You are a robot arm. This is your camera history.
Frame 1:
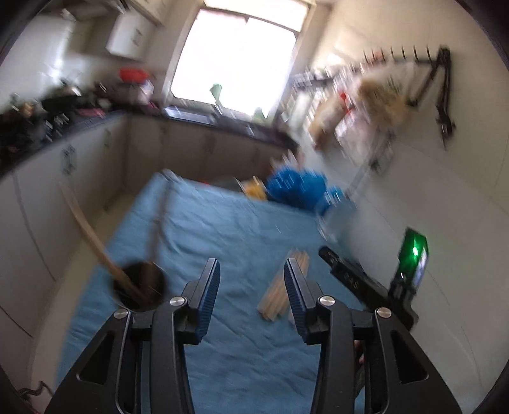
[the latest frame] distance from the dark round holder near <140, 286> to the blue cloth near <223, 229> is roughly 0.30 m
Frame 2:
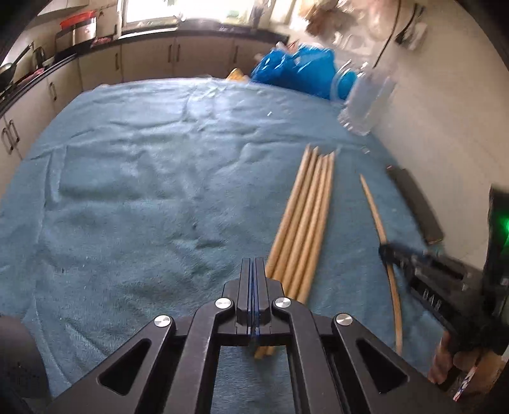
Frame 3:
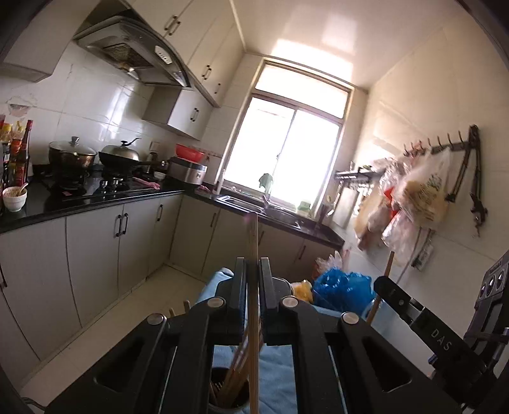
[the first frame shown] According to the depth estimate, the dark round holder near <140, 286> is 0.22 m from the camera.
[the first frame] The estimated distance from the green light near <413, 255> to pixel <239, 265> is 0.35 m.
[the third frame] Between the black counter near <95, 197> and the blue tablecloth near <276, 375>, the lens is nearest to the blue tablecloth.
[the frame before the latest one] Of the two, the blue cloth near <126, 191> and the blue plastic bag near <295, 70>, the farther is the blue plastic bag.
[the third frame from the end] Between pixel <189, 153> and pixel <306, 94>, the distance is 1.16 m.
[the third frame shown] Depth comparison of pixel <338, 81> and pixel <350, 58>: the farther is pixel <338, 81>.
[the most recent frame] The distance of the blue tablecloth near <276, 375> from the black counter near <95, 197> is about 0.98 m.
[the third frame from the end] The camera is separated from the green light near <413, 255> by 0.15 m.
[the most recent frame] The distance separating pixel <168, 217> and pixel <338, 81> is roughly 2.41 m.
